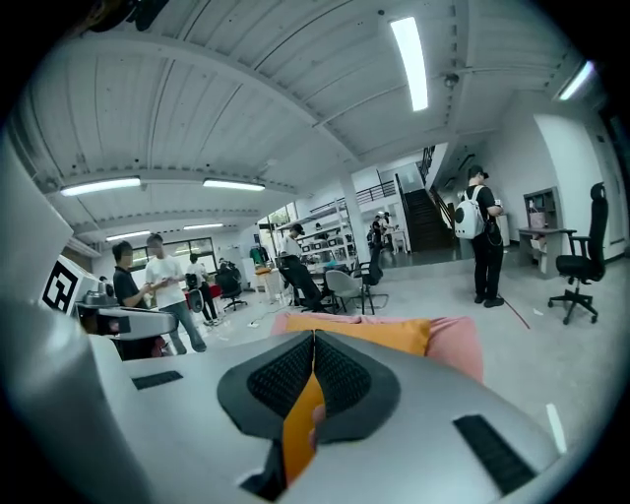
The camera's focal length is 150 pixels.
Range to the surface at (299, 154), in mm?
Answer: That's 2440mm.
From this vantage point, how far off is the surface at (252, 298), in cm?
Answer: 417.7cm or so.
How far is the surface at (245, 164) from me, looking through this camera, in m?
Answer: That's 2.315m.
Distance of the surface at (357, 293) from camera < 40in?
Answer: No.
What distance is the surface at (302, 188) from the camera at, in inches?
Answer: It's roughly 149.9in from the lens.
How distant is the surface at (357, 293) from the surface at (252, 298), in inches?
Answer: Looks like 138.0in.
